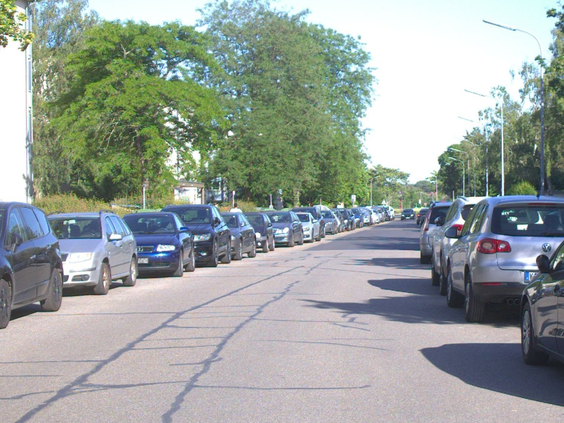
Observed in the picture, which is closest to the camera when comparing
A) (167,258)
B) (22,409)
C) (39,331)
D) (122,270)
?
(22,409)

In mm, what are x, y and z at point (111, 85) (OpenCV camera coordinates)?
(-7874, -5786, 63521)

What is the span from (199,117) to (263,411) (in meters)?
53.0

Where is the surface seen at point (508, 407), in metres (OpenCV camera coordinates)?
(1.78, 1.52, 10.73)

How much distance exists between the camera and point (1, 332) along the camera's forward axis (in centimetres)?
1743

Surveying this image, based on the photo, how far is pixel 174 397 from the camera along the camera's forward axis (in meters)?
11.0

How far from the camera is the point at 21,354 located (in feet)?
48.6

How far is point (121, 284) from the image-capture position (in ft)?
78.8

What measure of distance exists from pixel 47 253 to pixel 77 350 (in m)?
4.13

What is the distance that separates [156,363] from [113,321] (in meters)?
5.20

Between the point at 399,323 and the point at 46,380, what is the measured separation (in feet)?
21.6

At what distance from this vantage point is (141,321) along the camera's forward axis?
1868cm

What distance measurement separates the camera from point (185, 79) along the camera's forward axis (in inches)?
2705

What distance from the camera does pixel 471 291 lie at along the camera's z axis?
1890 cm

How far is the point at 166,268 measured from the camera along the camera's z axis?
1140 inches

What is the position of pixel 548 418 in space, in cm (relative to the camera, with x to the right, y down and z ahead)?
(198, 153, 1016)

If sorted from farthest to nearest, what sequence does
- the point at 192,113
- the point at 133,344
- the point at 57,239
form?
the point at 192,113 > the point at 57,239 > the point at 133,344

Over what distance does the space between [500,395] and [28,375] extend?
14.5 feet

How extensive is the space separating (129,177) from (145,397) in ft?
228

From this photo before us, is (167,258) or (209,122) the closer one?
(167,258)

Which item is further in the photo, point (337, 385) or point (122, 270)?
point (122, 270)

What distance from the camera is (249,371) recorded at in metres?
12.6

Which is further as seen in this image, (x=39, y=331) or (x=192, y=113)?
(x=192, y=113)
